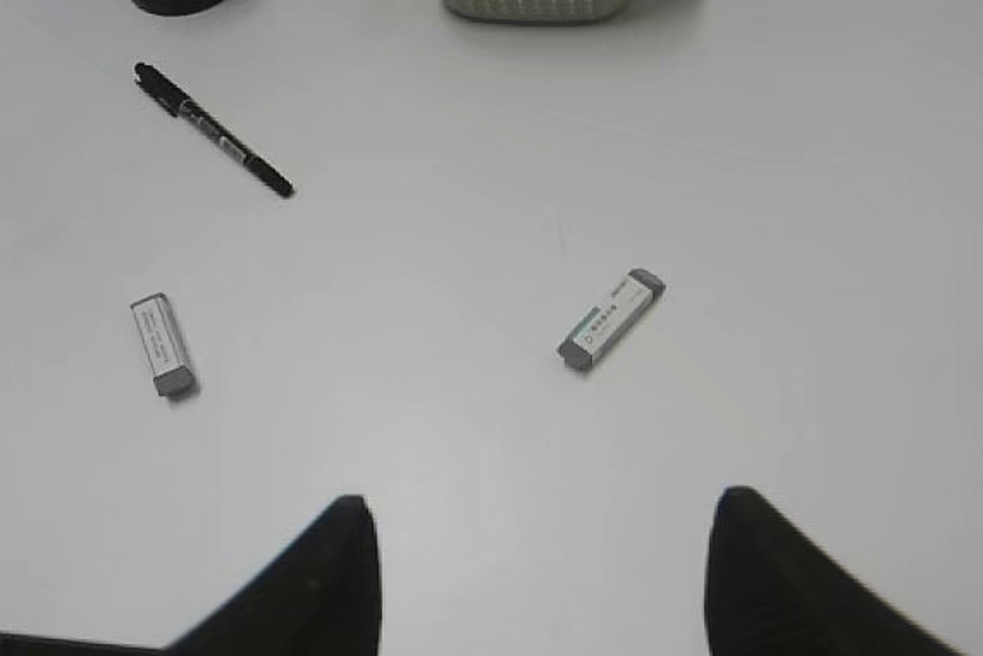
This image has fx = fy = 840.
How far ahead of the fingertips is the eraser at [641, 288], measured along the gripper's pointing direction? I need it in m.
around 0.274 m
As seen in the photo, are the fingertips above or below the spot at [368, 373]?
below
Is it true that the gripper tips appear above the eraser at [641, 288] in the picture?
no
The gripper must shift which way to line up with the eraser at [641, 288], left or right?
right
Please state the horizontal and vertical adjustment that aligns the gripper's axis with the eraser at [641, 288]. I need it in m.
right by 0.049 m and down by 0.050 m
